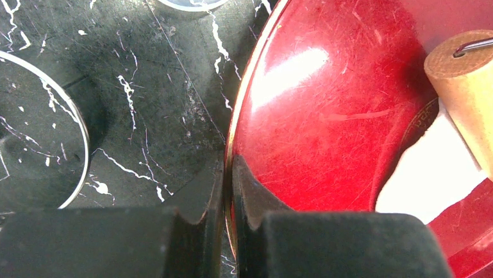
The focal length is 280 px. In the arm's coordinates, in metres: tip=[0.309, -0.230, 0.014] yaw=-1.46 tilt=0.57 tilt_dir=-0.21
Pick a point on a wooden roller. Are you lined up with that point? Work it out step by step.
Wooden roller: pixel (469, 76)
Where the gripper would land: (226, 158)
Offset right in the image ~ 0.104 m
Offset up in the image ~ 0.047 m
Image right, in the arm's axes = (cos(yaw), sin(yaw)) = (cos(-1.46), sin(-1.46)) = (0.111, -0.994)
Image up, in the arm's axes = (-sin(yaw), cos(yaw)) = (0.994, 0.111)
Move = offset right * image right + offset up * image up = 0.104 * (0.111, -0.994) + 0.047 * (0.994, 0.111) = (0.058, -0.098) m
Goal = tip + move = (0.309, -0.230) + (0.058, -0.098) = (0.367, -0.328) m
Distance to move = sqrt(0.058**2 + (-0.098)**2) = 0.114 m
Lined up (within 0.02 m)? 0.114 >= 0.02, so no
